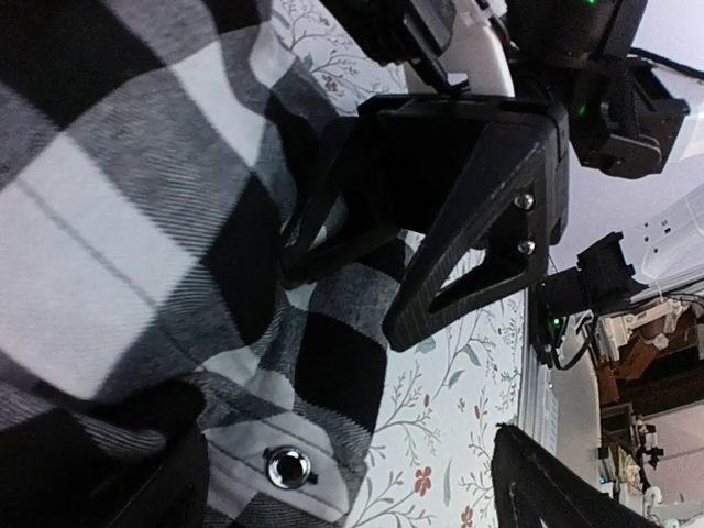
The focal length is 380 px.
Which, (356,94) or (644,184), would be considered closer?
(356,94)

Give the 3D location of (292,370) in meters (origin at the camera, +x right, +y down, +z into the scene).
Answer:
(-0.020, 0.038, 0.125)

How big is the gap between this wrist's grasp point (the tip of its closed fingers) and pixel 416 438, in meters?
0.11

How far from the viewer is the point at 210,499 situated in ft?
0.30

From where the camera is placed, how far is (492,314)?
329 millimetres

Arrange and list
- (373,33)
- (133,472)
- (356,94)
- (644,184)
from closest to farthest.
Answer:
(133,472)
(373,33)
(356,94)
(644,184)

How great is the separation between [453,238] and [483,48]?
8.5 cm

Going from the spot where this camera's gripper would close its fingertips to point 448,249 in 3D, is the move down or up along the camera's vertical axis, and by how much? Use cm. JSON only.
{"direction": "up", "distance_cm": 5.5}

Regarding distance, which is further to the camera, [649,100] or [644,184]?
[644,184]

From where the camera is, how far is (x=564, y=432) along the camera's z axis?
0.42 metres

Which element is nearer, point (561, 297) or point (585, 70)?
point (585, 70)

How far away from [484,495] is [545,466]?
0.21 meters

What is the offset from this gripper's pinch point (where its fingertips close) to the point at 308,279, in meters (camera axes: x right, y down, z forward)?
(-0.017, -0.043, 0.061)

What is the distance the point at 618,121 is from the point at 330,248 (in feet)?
0.59

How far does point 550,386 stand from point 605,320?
0.96 m

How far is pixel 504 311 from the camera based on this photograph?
357 millimetres

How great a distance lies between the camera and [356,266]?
6.77 inches

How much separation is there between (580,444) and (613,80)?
55.9 centimetres

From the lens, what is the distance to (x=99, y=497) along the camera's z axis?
0.173ft

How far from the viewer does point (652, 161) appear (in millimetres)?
172

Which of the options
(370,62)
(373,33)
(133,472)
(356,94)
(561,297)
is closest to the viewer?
(133,472)

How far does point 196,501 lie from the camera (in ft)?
0.27

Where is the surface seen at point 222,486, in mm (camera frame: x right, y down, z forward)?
(-38, 68, 94)

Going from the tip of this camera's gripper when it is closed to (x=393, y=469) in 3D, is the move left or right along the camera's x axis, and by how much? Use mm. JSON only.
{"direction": "right", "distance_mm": 22}

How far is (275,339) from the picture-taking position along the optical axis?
132 mm

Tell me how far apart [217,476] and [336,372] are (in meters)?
0.06

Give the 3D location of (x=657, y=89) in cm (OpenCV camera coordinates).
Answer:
(19.7, -10.8, 16.6)
